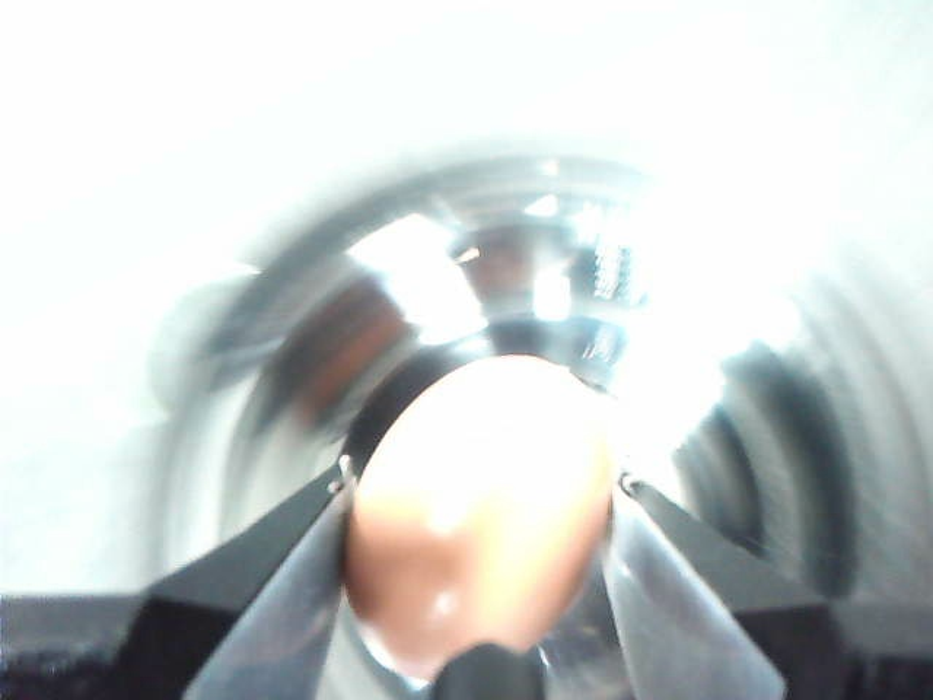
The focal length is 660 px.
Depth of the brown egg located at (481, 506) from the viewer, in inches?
4.3
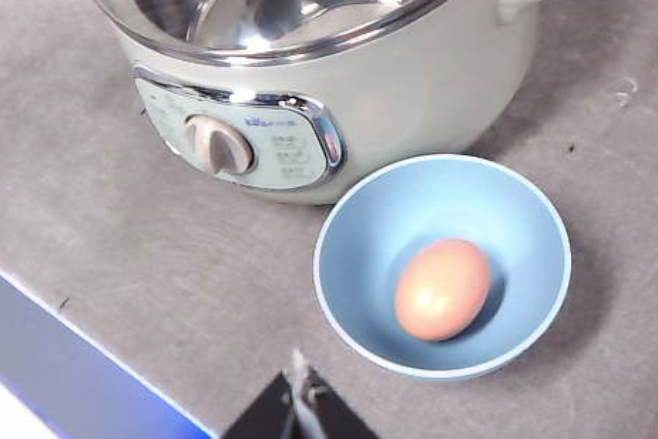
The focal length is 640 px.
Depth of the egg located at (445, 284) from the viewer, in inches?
12.6
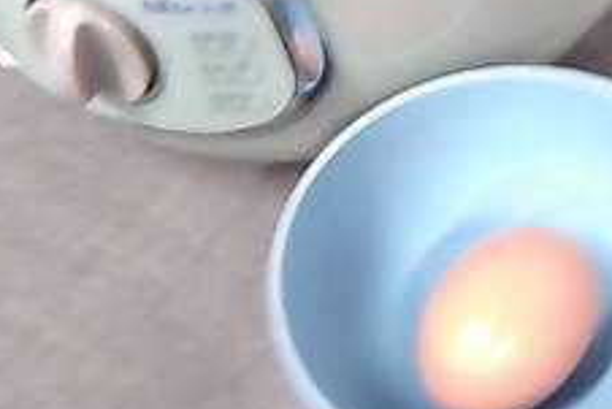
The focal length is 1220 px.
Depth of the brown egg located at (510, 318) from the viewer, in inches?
12.7
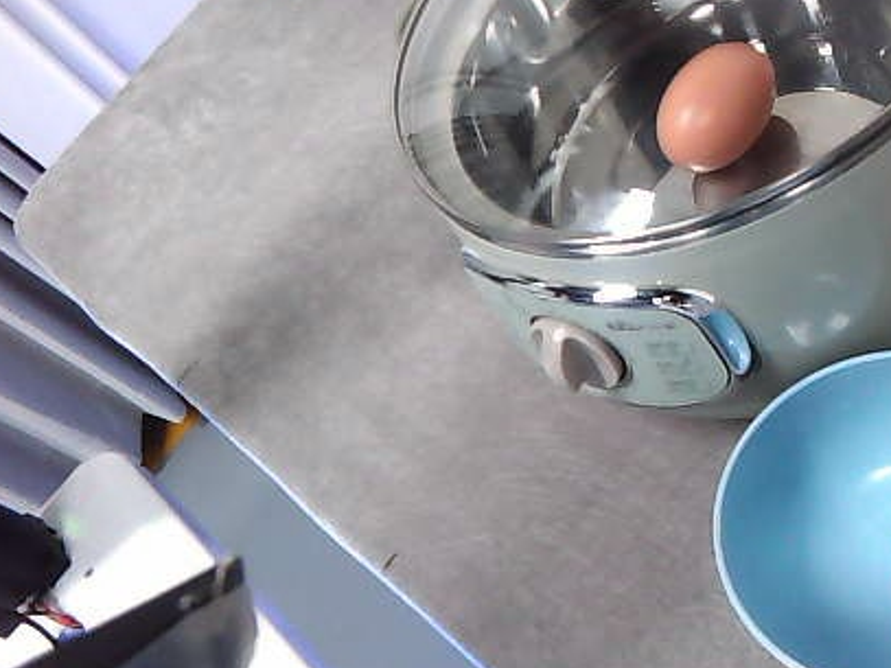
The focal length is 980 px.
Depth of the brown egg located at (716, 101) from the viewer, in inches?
15.4
